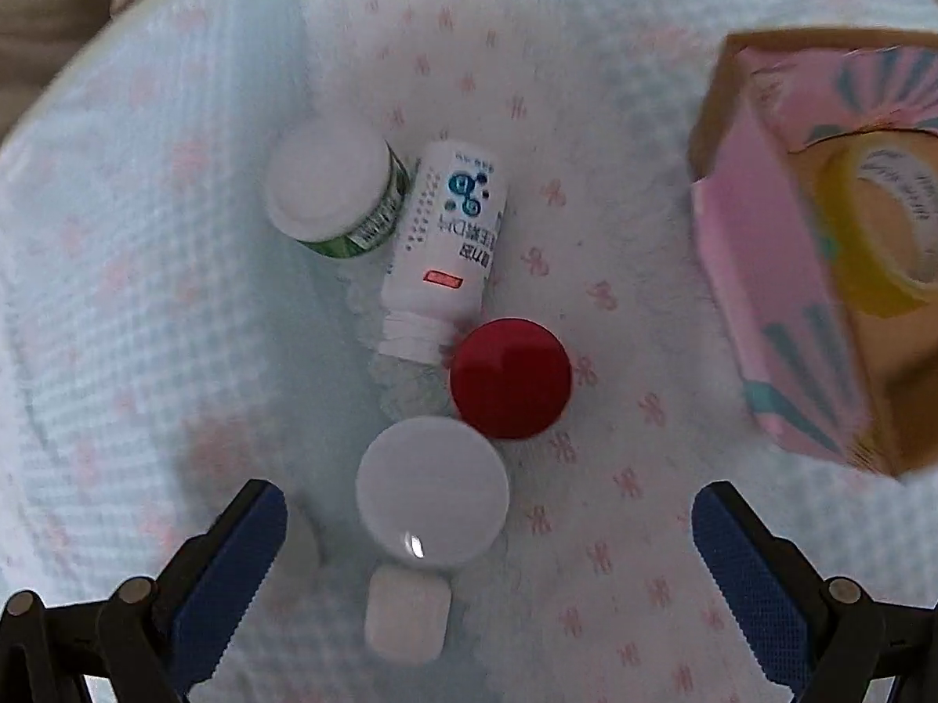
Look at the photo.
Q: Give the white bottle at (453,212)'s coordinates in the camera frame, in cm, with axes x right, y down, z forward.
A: (-1.4, -5.8, 20.7)
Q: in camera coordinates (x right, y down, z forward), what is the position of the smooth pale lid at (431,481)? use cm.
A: (-2.2, 5.7, 19.3)
